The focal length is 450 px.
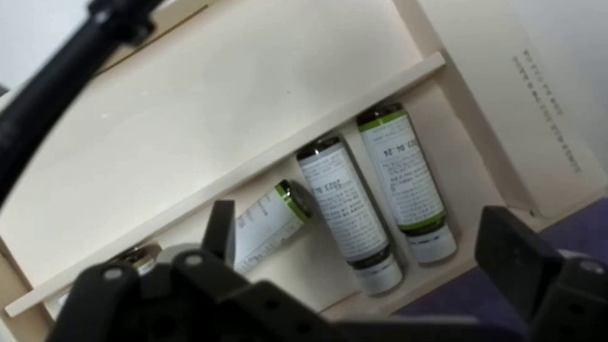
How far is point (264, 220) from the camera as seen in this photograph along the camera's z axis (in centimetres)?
23.4

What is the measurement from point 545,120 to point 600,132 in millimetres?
55

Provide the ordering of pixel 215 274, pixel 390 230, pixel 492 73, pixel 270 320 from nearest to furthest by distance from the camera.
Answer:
pixel 270 320 < pixel 215 274 < pixel 492 73 < pixel 390 230

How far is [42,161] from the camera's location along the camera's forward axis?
0.232 m

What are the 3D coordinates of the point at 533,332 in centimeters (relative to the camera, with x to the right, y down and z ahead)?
(4.2, 3.0, 8.6)

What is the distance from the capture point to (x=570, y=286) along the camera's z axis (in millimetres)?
106

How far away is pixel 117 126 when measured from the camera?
0.762 feet

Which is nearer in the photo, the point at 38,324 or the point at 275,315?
the point at 275,315

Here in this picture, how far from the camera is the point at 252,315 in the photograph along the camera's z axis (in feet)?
0.286

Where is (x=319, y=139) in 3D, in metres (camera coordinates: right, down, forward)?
(0.008, -0.016, 0.229)

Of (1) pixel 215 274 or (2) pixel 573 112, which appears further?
(2) pixel 573 112

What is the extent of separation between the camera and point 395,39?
9.22 inches

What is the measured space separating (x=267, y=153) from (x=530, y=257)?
0.434 ft

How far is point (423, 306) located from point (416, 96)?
0.360ft

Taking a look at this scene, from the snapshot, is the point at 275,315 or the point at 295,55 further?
the point at 295,55

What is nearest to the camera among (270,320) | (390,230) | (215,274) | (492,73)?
(270,320)

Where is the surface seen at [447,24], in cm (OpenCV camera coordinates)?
(6.5, -6.7, 21.3)

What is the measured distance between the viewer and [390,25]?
23.4 centimetres

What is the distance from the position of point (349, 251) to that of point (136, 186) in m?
0.115

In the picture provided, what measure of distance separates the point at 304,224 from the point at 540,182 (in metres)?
0.112

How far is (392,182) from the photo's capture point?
0.731 feet

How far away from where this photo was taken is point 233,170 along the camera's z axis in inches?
9.15

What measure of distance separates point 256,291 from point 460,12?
0.570 feet
